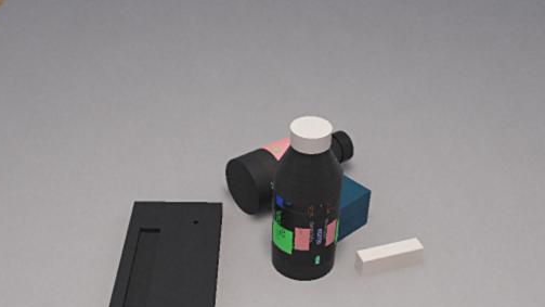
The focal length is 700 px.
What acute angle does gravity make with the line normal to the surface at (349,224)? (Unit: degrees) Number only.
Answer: 90
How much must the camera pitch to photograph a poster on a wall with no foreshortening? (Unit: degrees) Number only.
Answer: 33
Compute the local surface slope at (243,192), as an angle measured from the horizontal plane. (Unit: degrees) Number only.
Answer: 90
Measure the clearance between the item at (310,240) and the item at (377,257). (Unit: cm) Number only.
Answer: 1.7
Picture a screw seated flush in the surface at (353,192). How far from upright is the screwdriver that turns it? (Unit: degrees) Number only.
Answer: 1
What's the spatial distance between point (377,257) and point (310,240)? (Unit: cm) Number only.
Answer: 6.2
